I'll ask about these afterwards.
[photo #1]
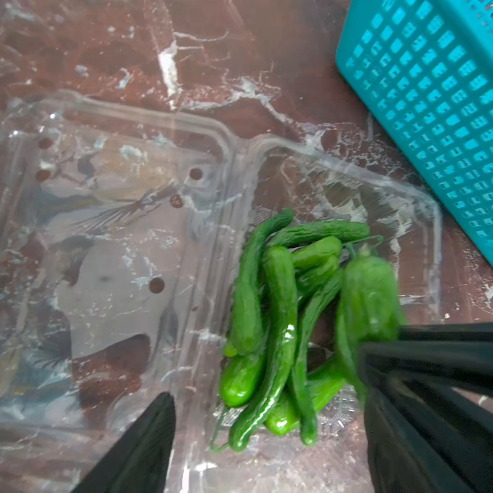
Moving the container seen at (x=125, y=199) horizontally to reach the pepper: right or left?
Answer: Right
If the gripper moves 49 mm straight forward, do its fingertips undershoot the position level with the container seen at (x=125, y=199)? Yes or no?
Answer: Yes
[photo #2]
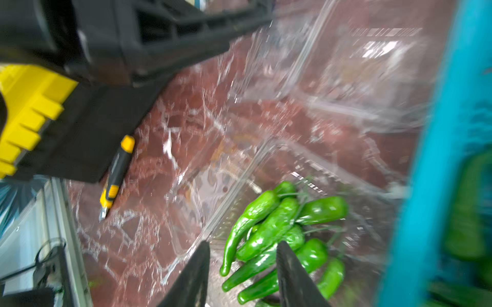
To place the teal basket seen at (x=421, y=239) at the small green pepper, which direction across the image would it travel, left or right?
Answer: Left
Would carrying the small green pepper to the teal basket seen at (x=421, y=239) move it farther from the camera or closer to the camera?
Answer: Closer
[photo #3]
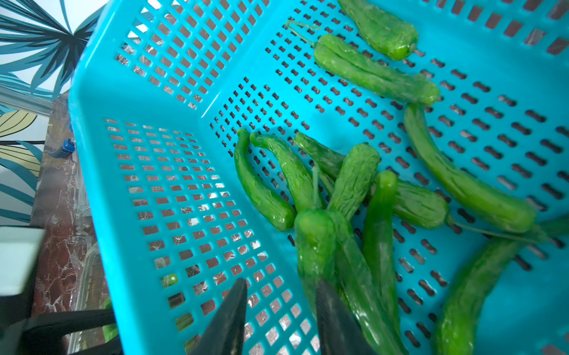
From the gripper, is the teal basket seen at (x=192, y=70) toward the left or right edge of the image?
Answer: Left
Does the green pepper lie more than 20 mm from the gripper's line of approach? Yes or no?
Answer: No
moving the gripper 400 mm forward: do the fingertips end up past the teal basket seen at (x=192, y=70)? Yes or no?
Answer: Yes
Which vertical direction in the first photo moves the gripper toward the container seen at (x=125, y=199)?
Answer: Up
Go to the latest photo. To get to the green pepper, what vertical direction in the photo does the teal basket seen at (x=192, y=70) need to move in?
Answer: Down
